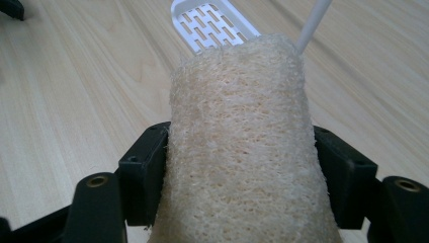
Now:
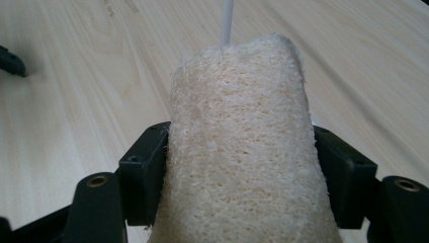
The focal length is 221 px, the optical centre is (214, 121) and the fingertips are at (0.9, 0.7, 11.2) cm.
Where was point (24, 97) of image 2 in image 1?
[25, 35]
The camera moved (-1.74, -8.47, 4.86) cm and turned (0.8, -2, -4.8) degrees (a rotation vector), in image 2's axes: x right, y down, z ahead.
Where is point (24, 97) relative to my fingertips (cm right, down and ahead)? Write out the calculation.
In image 1: (25, 35)
Lens distortion: small
Without the rotation = (25, 35) rotated by (-0.8, 2, 4.8) degrees = (46, 26)
Shift in y = 26 − 97 = -71 px
Pixels from centre = 26 − 121 = -95 px
Depth = (focal length × move down − pixels from centre × move ahead) ÷ shift = (221 × (-8.47) − (-95) × 4.86) ÷ (-71) = (-1871.87 − (-461.7)) ÷ (-71) = -1410.17 ÷ (-71) = 19.9 cm
Right of the camera ≈ -17.3 cm
Down from the camera ≈ -2.2 cm
From the fingertips = (right, down, depth) − fingertips = (-17.3, -2.2, 19.9) − (0.9, 0.7, 11.2) = (-18.2, -2.9, 8.7) cm
Between the fingers? no
